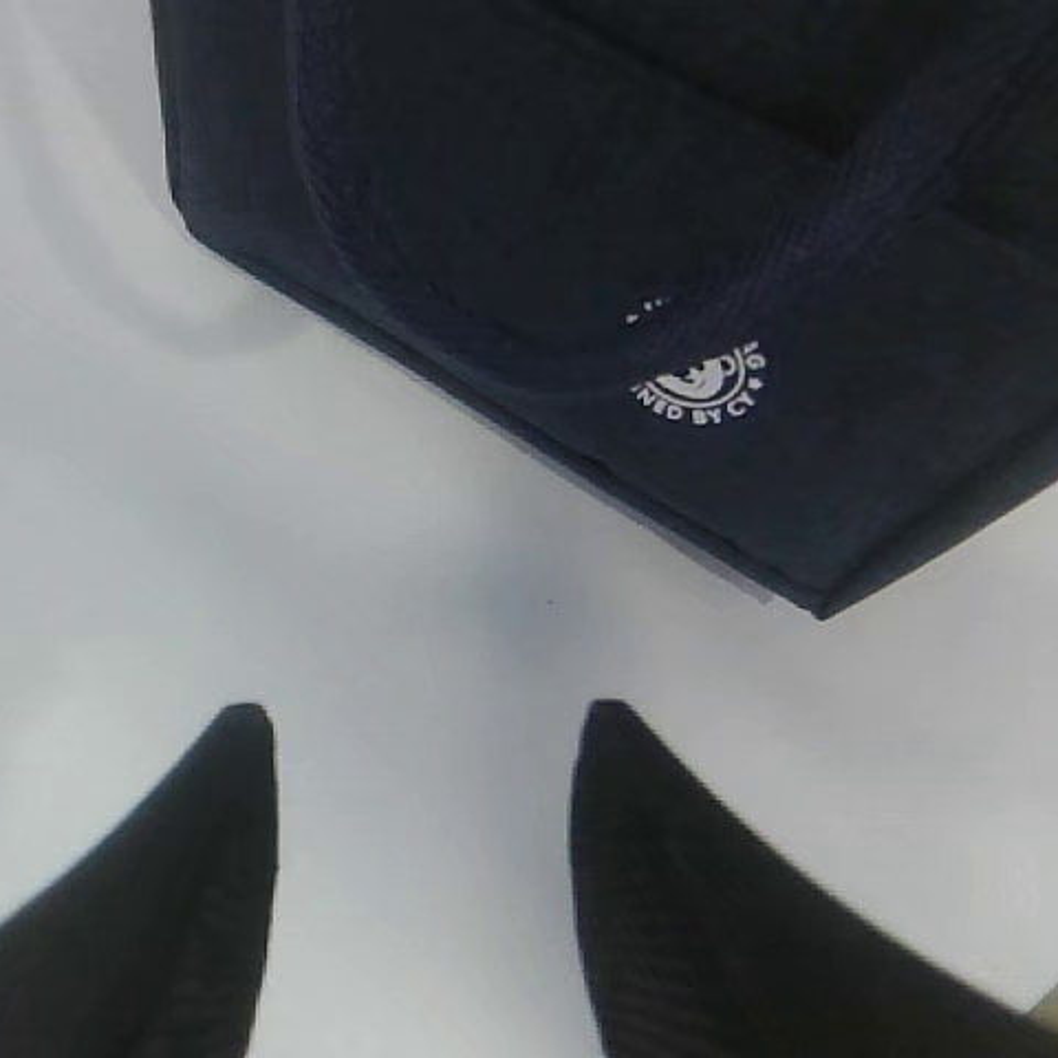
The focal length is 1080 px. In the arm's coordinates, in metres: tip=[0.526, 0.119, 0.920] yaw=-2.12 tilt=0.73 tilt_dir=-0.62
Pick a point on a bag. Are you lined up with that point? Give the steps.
Bag: at (583, 199)
Spot straight below the gripper: (370, 864)
Error right in the image ≈ 0.037 m
Error up in the image ≈ 0.127 m
Image right, in the arm's axes = (cos(yaw), sin(yaw)) = (cos(-2.12), sin(-2.12)) = (-0.522, -0.853)
Image up, in the arm's axes = (-sin(yaw), cos(yaw)) = (0.853, -0.522)
Move = error right · image right + error up · image up = 0.037 · (-0.522, -0.853) + 0.127 · (0.853, -0.522) = (0.089, -0.098) m
Target = tip + move = (0.526, 0.119) + (0.089, -0.098) = (0.615, 0.021) m
Length of the move = √(0.089² + (-0.098)²) = 0.132 m
Lined up (within 0.02 m)? 0.132 ≥ 0.02, so no
